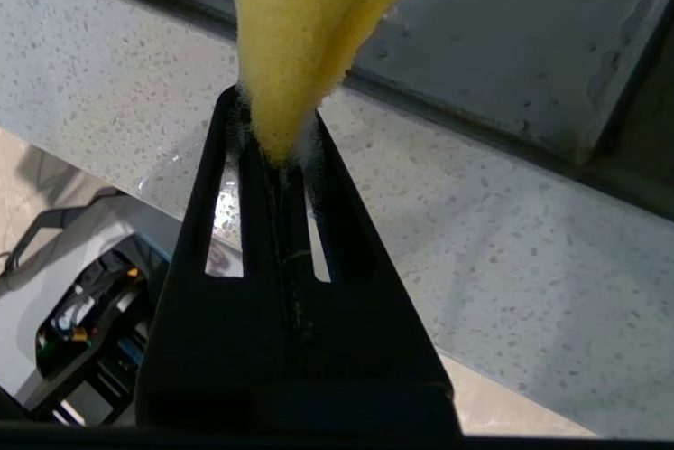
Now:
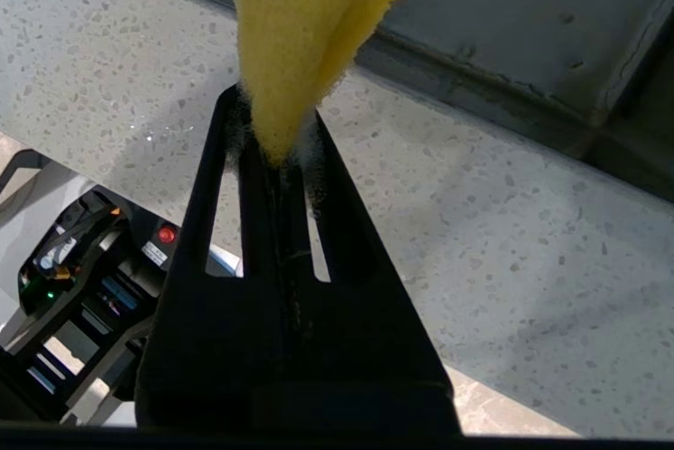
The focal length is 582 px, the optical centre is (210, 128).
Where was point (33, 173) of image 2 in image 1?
[55, 233]
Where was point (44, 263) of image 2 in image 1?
[62, 324]
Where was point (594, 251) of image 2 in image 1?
[561, 243]
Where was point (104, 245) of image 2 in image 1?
[121, 306]
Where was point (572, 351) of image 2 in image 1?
[550, 335]
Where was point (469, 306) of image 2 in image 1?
[457, 297]
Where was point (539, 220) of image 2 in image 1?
[512, 217]
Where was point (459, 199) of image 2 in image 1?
[443, 200]
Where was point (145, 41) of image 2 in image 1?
[175, 71]
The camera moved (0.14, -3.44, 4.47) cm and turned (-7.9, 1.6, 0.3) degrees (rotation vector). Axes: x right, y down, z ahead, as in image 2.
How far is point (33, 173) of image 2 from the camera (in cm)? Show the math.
In image 1: (55, 233)
Lens distortion: small
With the camera's turn undone = (55, 233) rotated by (7.9, -1.6, -0.3) degrees = (40, 153)
Parallax in y = 153 - 173 = -20 px
Pixels from centre = 153 - 128 = 25 px
Depth = (focal length * move down - pixels from centre * move ahead) / parallax = (582 * (-3.44) - 25 * 4.47) / (-20) = (-2002.08 - 111.75) / (-20) = -2113.83 / (-20) = 105.7 cm
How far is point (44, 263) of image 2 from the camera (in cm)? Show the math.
In image 1: (62, 324)
Lens distortion: small
With the camera's turn undone = (62, 324) rotated by (7.9, -1.6, -0.3) degrees = (51, 240)
Parallax in y = 240 - 263 = -23 px
Pixels from centre = 240 - 128 = 112 px
Depth = (focal length * move down - pixels from centre * move ahead) / parallax = (582 * (-3.44) - 112 * 4.47) / (-23) = (-2002.08 - 500.64) / (-23) = -2502.72 / (-23) = 108.8 cm
